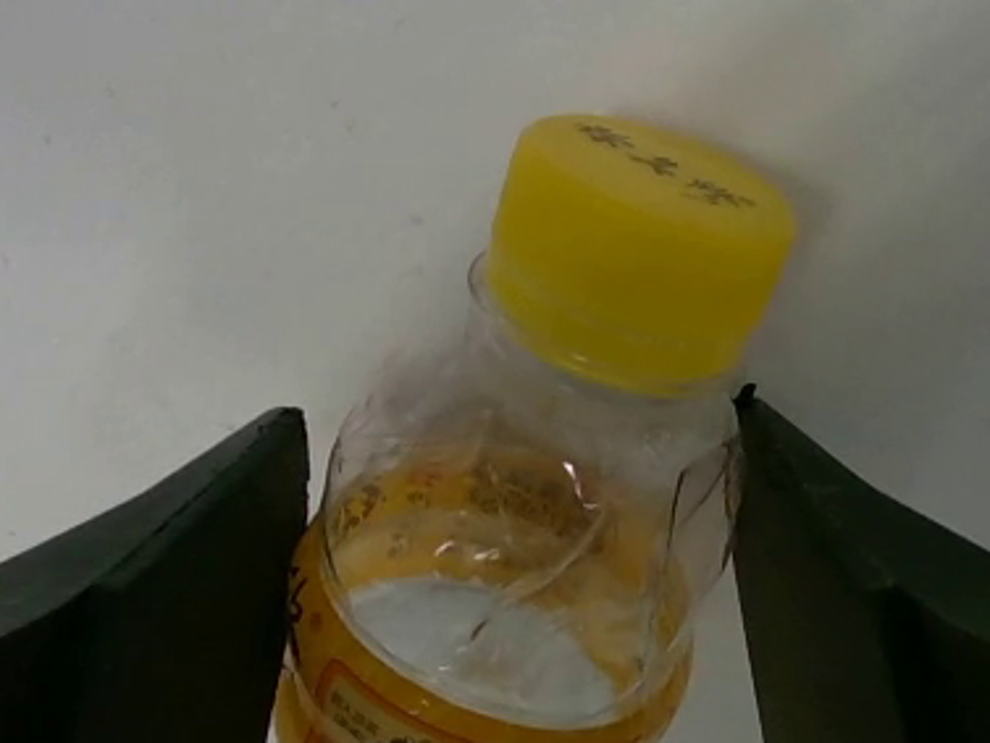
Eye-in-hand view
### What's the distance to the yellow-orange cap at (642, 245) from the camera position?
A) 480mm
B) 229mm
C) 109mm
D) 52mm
C

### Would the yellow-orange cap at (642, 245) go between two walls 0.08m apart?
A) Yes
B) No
A

